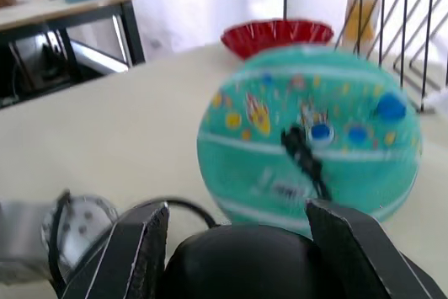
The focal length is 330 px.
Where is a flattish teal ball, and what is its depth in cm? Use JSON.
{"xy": [357, 118], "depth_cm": 24.6}
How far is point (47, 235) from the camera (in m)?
0.24
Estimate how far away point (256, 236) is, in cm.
8.4
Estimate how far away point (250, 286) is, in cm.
7.1
